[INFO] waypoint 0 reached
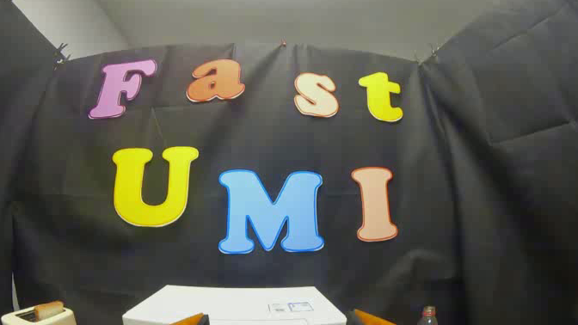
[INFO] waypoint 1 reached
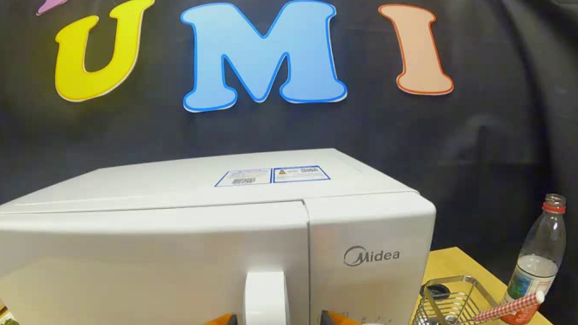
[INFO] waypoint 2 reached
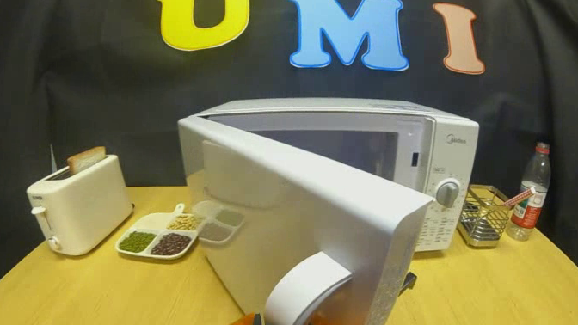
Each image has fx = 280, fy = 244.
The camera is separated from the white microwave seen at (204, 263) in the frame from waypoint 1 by 0.13 meters.
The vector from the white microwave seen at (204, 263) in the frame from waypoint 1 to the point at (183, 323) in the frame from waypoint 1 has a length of 0.06 meters.
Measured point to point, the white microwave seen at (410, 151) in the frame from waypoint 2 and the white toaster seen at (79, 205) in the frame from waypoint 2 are 0.55 meters apart.
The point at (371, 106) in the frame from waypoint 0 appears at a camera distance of 1.10 meters.
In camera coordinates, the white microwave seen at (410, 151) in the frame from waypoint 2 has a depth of 0.34 meters.
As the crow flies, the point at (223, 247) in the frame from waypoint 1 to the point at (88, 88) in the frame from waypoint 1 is 0.66 meters.
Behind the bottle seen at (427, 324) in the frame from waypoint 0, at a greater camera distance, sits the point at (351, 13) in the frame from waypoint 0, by 1.36 meters.
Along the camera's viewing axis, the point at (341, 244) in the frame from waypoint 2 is 0.12 meters out.
